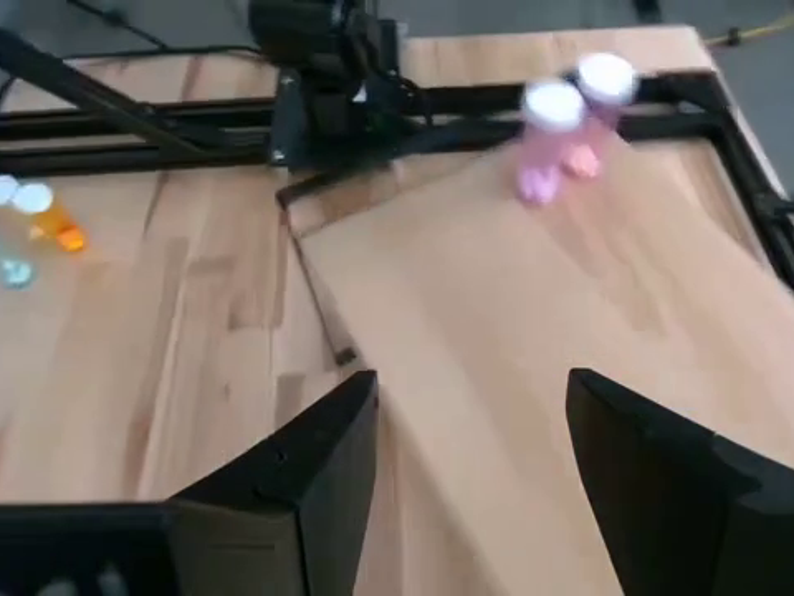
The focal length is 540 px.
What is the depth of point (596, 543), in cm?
20.3
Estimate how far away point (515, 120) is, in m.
0.520
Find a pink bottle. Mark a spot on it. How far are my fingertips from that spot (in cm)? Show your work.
Where the fingertips would meet: pixel (483, 389), depth: about 10.9 cm
Pink bottle: pixel (554, 106), depth: about 24.3 cm
Forward = object depth - fingertip depth = 24.3 - 10.9 = 13.4 cm
Right of the fingertips: about 4.6 cm
Down from the fingertips: about -10.5 cm
Distance = sqrt(forward^2 + right^2 + down^2) = sqrt(13.4^2 + 4.6^2 + (-10.5)^2) = 17.6 cm
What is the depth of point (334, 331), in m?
0.414
